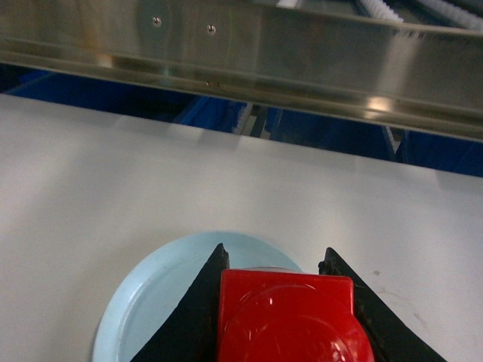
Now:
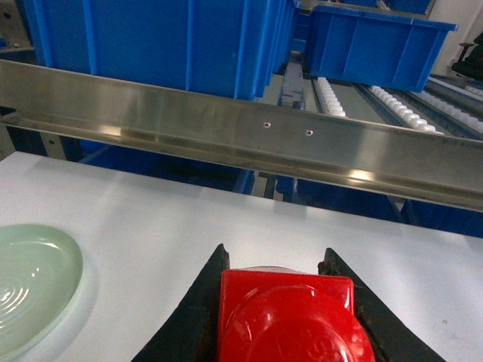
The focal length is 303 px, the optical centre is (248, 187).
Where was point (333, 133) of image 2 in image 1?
[239, 26]
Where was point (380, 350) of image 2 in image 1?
on the gripper
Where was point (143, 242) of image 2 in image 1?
[26, 178]
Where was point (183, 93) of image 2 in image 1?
out of view
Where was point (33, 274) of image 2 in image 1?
out of view
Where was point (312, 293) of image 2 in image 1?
on the gripper
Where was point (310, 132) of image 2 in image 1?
[208, 26]
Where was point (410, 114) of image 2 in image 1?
[389, 10]
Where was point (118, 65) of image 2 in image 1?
out of view
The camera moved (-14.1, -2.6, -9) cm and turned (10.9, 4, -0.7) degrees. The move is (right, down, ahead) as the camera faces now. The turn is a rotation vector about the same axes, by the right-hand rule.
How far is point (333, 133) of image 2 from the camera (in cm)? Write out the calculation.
Match in image 1: (239, 26)
Lens distortion: small
Corrected for the turn = (239, 26) rotated by (-10.9, -4, 0.7) degrees = (221, 93)
Parallax in x = 221 - 333 = -112 px
Pixels from centre = 221 - 248 = -27 px
Depth = (focal length * move right - pixels from centre * move ahead) / parallax = (303 * (-14.1) - (-27) * (-9)) / (-112) = (-4272.3 - 243) / (-112) = -4515.3 / (-112) = 40.3 cm
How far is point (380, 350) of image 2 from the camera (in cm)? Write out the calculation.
Match in image 1: it moves with the camera, so can't triangulate
Depth by eye: about 6.3 cm
